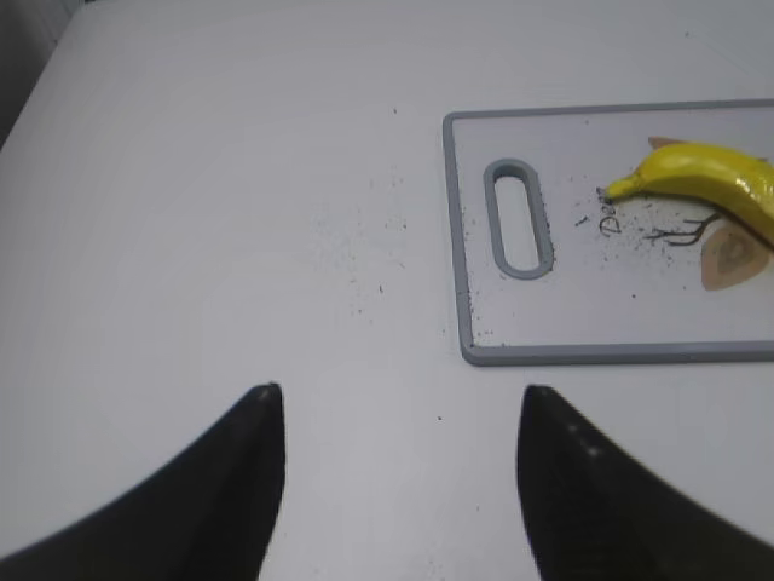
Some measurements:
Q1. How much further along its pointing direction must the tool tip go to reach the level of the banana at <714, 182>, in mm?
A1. 304 millimetres along the approach axis.

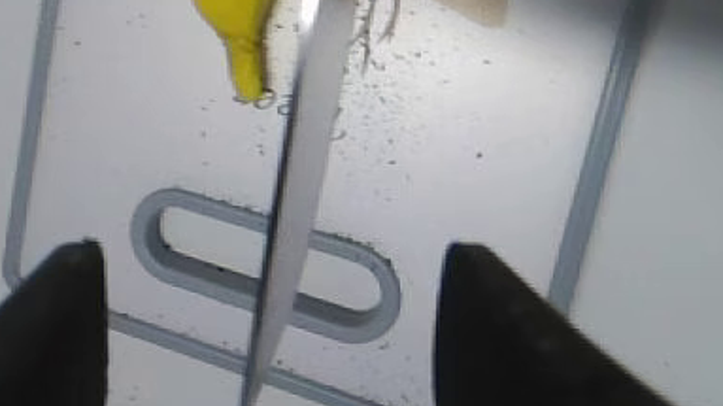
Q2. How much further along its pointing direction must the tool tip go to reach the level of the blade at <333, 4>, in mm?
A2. 223 millimetres along the approach axis.

